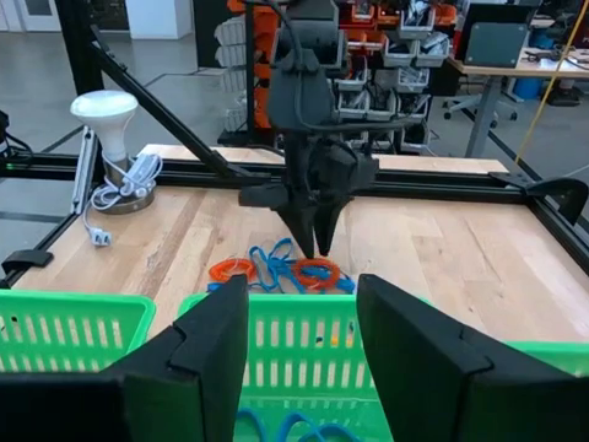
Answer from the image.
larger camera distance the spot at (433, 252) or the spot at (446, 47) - the spot at (446, 47)
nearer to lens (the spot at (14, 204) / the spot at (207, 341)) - the spot at (207, 341)
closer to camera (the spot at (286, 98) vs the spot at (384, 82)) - the spot at (286, 98)
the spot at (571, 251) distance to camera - 56.9 centimetres
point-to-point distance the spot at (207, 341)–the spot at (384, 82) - 229.8 centimetres
